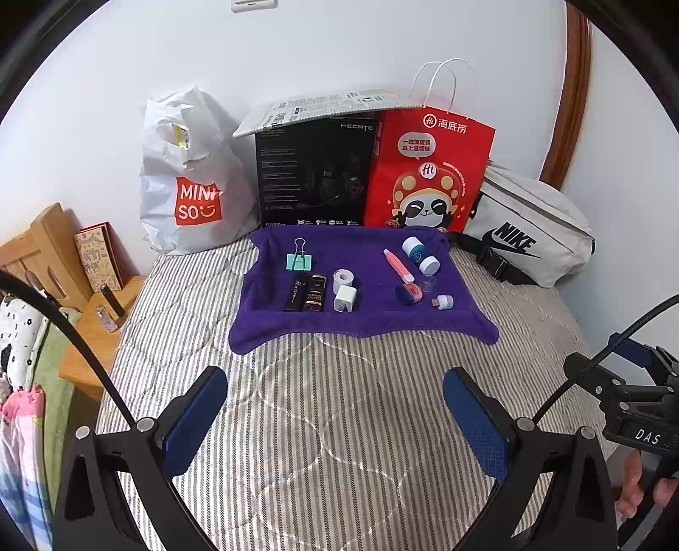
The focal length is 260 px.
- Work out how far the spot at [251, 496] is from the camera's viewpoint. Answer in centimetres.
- about 20.2 centimetres
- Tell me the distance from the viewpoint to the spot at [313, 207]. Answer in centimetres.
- about 48.4 centimetres
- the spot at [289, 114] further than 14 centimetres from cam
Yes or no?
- yes
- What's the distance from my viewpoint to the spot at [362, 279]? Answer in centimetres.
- about 42.7 centimetres
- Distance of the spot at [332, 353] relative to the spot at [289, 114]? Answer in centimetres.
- about 35.5 centimetres
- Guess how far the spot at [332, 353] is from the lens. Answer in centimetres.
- about 33.7 centimetres
